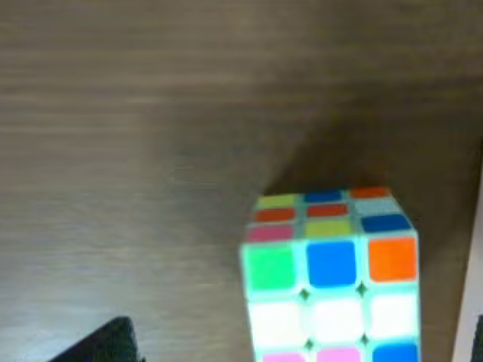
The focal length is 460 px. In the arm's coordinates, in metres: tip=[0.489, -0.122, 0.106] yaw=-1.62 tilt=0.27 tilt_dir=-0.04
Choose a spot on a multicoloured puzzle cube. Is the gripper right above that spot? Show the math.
Multicoloured puzzle cube: at (330, 263)
Where the gripper would land: (309, 249)
Offset right in the image ≈ 0.006 m
Offset up in the image ≈ -0.005 m
Image right, in the arm's axes = (cos(yaw), sin(yaw)) = (cos(-1.62), sin(-1.62)) = (-0.049, -0.999)
Image up, in the arm's axes = (-sin(yaw), cos(yaw)) = (0.999, -0.049)
Move = offset right × image right + offset up × image up = 0.006 × (-0.049, -0.999) + (-0.005) × (0.999, -0.049) = (-0.005, -0.006) m
Goal = tip + move = (0.489, -0.122) + (-0.005, -0.006) = (0.484, -0.128) m
Distance to move = √((-0.005)² + (-0.006)²) = 0.008 m
Lined up (within 0.02 m)? 0.008 < 0.02, so yes
